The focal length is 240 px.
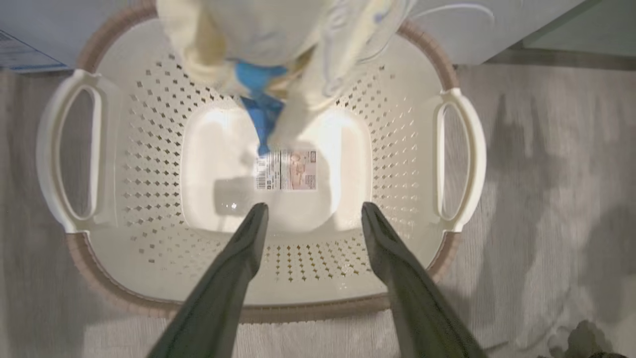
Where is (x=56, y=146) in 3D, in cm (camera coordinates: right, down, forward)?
(-18.1, -1.9, 16.0)

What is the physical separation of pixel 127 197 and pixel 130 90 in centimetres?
9.6

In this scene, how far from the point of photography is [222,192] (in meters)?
0.31

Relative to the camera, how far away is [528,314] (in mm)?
365

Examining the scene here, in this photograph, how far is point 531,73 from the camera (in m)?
0.38

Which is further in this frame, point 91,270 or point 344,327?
point 344,327

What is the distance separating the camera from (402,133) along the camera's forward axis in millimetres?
251

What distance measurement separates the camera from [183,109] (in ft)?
0.93

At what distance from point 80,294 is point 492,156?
60.5 cm

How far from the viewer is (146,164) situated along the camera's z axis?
0.24m

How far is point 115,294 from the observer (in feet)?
0.54

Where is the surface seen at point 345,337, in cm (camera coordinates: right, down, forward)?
(3.7, 22.2, 32.8)

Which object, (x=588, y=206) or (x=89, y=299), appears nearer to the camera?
(x=89, y=299)

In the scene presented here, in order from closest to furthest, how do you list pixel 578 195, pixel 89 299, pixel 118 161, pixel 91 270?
1. pixel 91 270
2. pixel 118 161
3. pixel 89 299
4. pixel 578 195

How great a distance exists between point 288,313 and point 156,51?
0.24 metres

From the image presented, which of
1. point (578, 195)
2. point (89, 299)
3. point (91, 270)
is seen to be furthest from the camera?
point (578, 195)

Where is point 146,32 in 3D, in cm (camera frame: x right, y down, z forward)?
(-13.2, -11.0, 18.3)

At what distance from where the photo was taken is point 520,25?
9.33 inches

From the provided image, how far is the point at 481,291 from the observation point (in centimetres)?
35.6

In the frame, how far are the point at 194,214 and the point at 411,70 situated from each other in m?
0.29

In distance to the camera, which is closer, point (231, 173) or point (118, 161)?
point (118, 161)

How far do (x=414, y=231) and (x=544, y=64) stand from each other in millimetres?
405

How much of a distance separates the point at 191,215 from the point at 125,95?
6.06 inches
